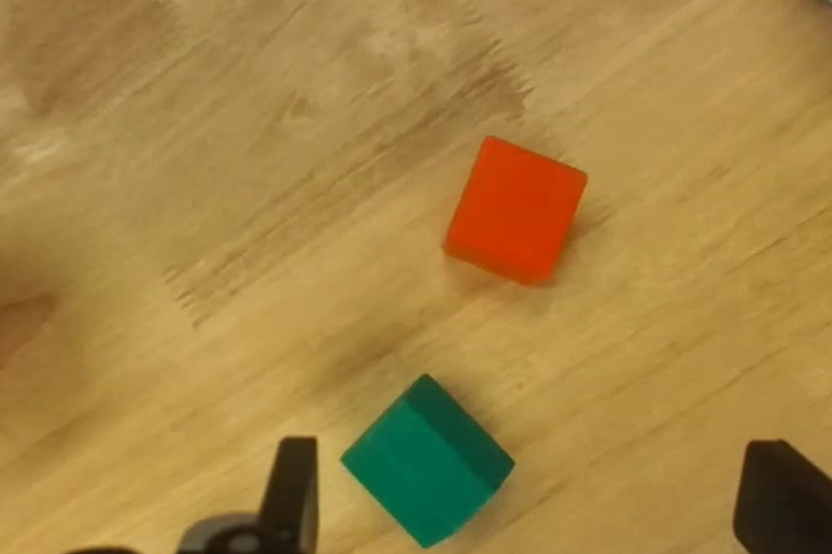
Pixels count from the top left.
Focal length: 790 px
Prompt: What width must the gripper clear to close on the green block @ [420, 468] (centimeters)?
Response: Approx. 3.8 cm.

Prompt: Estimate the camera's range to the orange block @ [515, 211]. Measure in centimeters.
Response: Approx. 23.0 cm.

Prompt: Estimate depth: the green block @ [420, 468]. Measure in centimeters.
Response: Approx. 22.3 cm.

